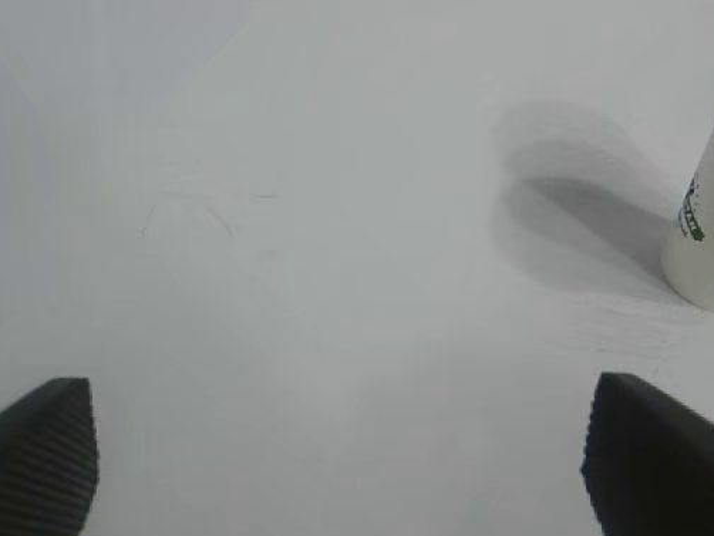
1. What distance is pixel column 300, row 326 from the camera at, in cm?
41.9 cm.
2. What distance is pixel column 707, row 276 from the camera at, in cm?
41.4 cm.
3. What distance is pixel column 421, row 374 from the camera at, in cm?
40.6 cm.
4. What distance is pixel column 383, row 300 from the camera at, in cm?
43.2 cm.
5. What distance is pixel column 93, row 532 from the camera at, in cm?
35.1 cm.
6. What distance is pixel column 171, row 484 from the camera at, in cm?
36.5 cm.
